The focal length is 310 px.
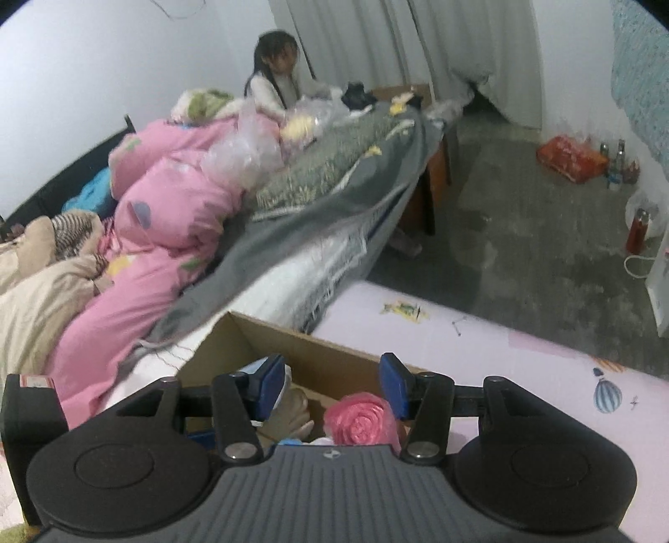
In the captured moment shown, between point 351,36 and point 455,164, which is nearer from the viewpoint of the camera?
point 455,164

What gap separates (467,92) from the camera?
2168mm

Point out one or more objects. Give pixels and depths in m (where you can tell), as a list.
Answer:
- person (276,79)
- puffy pink quilt (167,217): 0.485 m
- bare grey concrete floor (523,234): 1.095 m
- beige cover (38,293)
- grey patterned blanket (335,196): 0.502 m

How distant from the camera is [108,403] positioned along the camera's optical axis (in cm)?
34.0

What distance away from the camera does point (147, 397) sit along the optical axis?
0.241ft

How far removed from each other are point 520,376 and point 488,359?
0.145ft

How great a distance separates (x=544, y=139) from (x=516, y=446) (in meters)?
2.44

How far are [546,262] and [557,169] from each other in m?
0.81

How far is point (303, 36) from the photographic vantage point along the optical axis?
7.118ft

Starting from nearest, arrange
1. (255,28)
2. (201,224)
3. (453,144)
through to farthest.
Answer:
(201,224)
(453,144)
(255,28)

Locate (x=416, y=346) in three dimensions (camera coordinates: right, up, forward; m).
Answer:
(0.098, -0.070, 0.355)

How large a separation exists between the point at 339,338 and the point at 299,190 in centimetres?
29.0

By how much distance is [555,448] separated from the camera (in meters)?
0.05

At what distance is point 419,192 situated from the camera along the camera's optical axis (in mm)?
1142

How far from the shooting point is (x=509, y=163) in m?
1.55

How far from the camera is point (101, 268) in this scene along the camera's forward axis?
1.640 feet

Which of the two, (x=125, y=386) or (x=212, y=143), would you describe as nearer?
(x=125, y=386)

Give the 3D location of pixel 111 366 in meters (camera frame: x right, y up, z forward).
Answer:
(-0.320, -0.115, 0.359)
